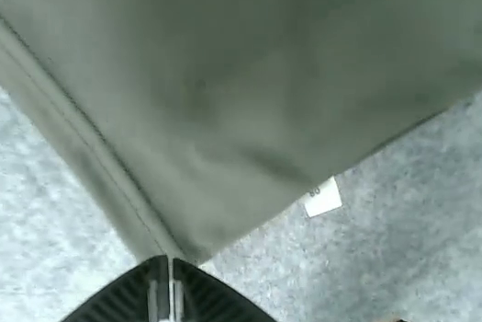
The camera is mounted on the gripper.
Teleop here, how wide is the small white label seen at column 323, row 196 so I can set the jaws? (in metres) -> 0.017 m
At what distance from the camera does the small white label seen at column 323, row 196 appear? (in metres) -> 0.191 m
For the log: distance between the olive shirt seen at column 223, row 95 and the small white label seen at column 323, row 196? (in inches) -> 2.7 in
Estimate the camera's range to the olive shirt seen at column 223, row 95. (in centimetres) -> 16.1 cm
